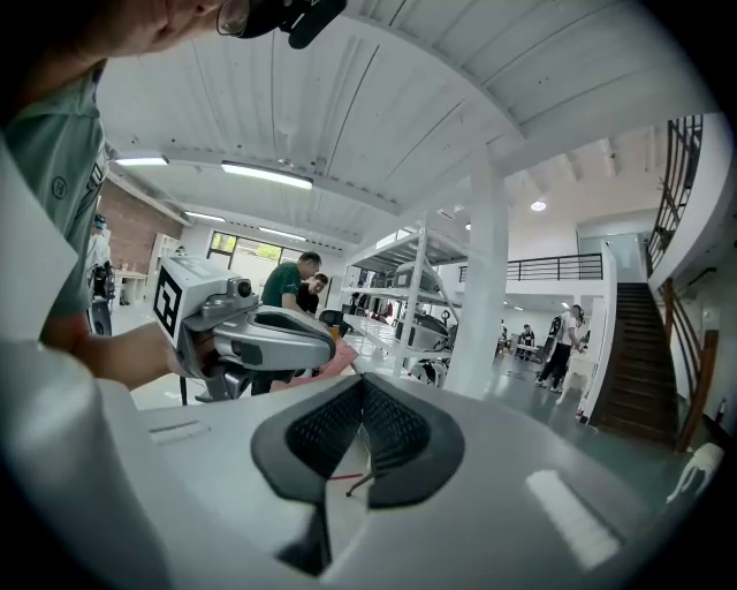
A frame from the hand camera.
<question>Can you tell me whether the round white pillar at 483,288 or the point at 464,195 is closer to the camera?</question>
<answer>That's the round white pillar at 483,288.</answer>
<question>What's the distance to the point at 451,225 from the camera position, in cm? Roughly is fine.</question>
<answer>I'd say 546 cm.</answer>
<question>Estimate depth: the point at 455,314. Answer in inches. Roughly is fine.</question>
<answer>Approximately 51 in.</answer>
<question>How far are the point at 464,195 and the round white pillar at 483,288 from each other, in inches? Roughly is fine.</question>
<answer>The distance is about 47 in.</answer>
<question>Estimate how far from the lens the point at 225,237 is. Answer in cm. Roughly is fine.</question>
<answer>Depth: 460 cm.</answer>
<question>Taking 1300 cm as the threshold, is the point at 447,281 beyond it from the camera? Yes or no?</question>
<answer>No</answer>
